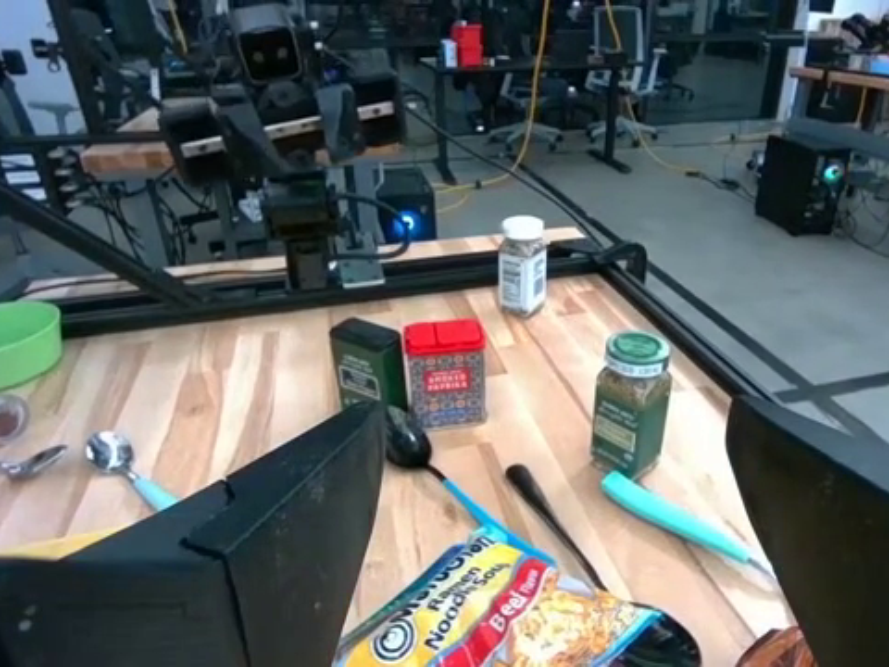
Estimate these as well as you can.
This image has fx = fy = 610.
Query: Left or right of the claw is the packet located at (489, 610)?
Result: The answer is left.
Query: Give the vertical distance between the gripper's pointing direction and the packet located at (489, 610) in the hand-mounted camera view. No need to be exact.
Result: Offset is 18 centimeters down.
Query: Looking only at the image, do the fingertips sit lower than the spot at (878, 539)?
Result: No.
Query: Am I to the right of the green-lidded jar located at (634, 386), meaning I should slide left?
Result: no
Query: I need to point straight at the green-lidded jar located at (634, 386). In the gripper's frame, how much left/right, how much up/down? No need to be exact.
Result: The gripper should go 7 centimeters right and 13 centimeters down.
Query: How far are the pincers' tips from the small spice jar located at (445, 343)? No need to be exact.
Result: I estimate 38 centimeters.
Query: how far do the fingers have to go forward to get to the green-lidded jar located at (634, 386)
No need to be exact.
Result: Looks like 28 centimeters.
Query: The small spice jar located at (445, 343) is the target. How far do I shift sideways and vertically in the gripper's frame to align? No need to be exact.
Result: The in-plane displacement from the gripper axis to the small spice jar located at (445, 343) amounts to 7 centimeters left and 12 centimeters down.
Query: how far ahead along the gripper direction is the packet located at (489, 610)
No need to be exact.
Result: That'd be 14 centimeters.
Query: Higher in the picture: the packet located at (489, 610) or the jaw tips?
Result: The jaw tips are higher in the picture.
